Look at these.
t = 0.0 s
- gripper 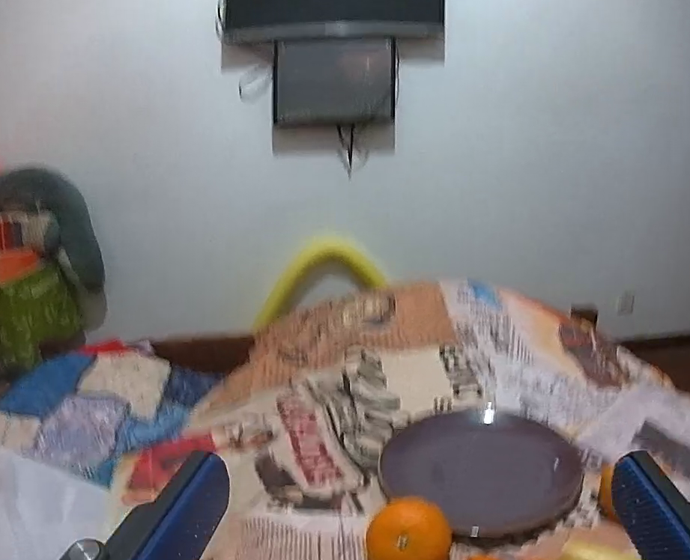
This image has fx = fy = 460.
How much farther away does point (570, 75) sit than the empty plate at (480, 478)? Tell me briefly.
Around 3.5ft, I think.
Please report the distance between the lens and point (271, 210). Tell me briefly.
Roughly 5.2ft from the viewpoint.
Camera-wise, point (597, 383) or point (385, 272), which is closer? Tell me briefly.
Going with point (597, 383).
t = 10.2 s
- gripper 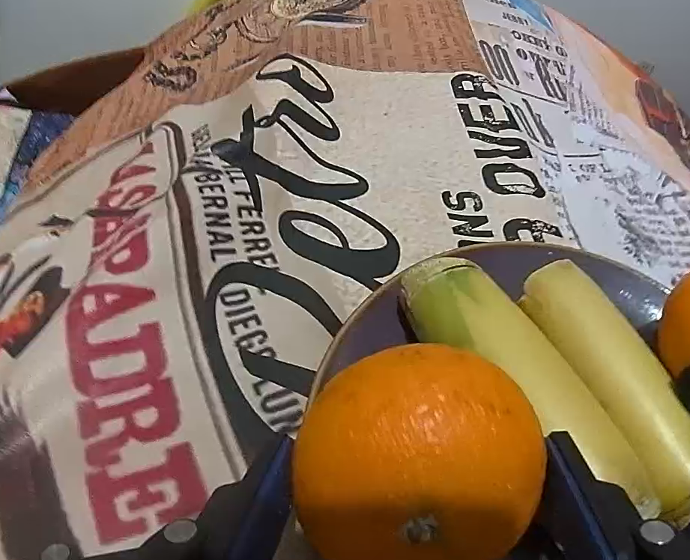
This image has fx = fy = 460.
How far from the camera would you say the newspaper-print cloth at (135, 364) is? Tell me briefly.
0.5ft, roughly.
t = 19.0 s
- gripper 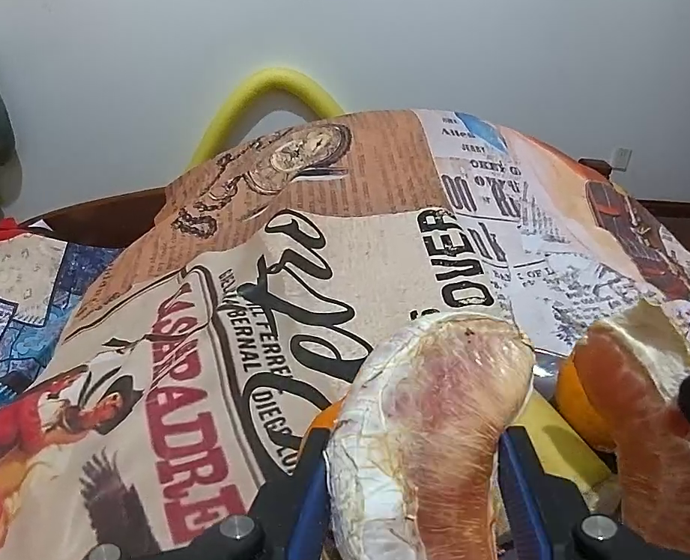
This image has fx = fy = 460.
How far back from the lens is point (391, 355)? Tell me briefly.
Approximately 0.4ft.
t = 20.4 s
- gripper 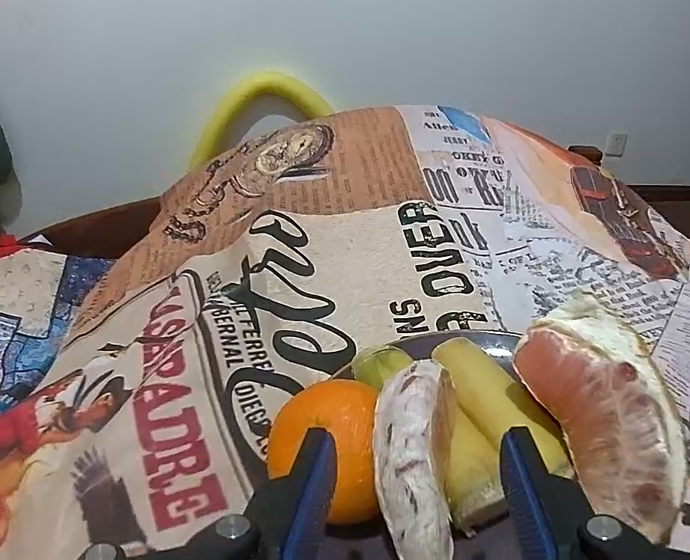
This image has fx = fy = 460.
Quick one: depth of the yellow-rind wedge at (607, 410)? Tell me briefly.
Roughly 0.5ft.
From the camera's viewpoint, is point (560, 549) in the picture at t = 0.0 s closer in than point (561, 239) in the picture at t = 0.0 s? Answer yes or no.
Yes.
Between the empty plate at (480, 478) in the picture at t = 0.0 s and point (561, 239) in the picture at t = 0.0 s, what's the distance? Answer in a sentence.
My estimate is 4.9ft.
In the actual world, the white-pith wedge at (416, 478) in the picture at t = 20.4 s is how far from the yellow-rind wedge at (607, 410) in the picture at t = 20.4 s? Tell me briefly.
Around 0.3ft.
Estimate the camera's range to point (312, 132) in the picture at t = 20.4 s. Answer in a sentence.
I'd say 1.8ft.
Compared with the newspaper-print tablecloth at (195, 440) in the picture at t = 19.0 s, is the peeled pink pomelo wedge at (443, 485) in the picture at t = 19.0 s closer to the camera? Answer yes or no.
Yes.
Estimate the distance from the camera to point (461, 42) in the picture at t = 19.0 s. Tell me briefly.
Approximately 4.0ft.
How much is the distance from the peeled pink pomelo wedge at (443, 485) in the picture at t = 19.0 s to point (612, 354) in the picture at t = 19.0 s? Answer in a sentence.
It comes to 0.3ft.
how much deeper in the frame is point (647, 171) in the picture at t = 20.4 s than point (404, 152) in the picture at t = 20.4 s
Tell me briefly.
3.6ft.
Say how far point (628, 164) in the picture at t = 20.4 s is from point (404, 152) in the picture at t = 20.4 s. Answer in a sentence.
The distance is about 5.0ft.
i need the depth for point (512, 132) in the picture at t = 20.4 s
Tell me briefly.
Roughly 1.8ft from the viewpoint.
